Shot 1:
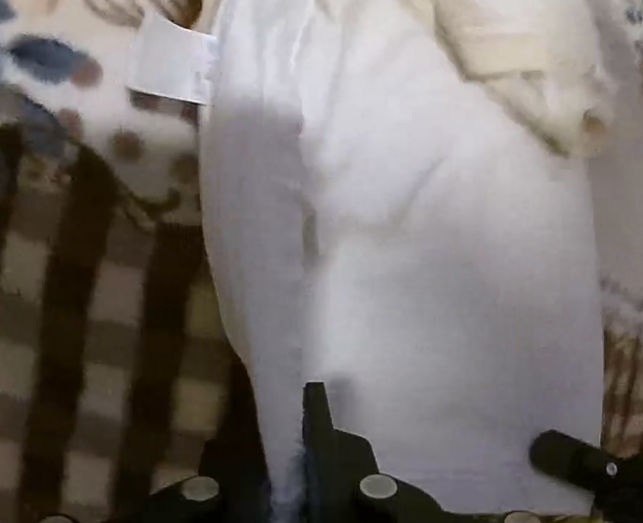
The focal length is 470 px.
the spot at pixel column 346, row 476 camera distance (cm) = 9
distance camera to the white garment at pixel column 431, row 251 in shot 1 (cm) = 19
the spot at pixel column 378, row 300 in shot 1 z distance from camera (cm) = 17
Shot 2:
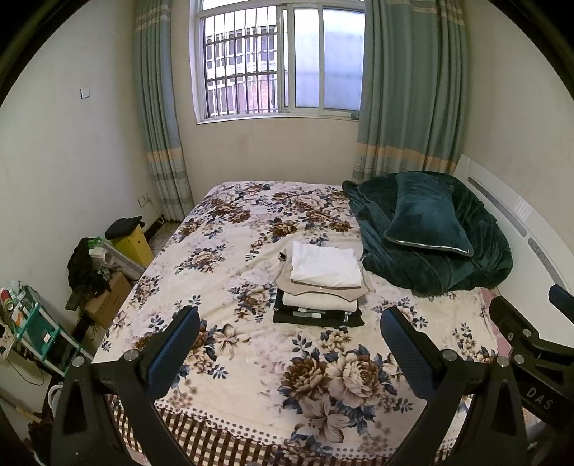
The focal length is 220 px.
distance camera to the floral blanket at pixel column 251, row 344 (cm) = 66
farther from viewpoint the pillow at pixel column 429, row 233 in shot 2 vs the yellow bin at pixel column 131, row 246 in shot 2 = yellow bin
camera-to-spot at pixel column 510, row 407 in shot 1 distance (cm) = 20
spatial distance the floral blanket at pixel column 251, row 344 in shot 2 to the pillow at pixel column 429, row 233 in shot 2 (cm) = 82
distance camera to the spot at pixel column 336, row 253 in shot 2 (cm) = 77
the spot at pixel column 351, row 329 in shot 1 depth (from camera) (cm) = 17
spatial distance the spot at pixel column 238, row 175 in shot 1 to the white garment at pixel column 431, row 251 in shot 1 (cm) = 9
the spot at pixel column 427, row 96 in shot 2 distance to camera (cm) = 112
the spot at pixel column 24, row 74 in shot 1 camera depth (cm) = 11
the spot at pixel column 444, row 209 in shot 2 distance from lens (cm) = 85
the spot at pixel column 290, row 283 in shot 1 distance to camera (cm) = 15
